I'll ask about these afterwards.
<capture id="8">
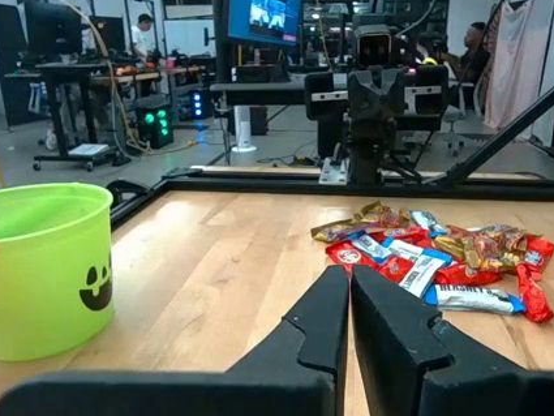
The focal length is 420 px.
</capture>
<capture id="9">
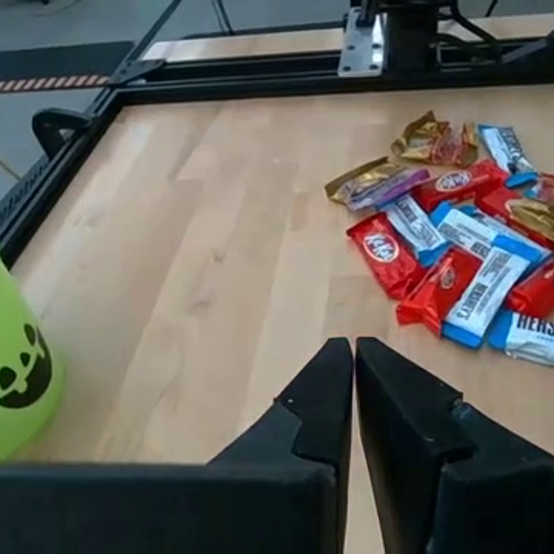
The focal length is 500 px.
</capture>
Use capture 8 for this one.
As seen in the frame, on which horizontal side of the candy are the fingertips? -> Left.
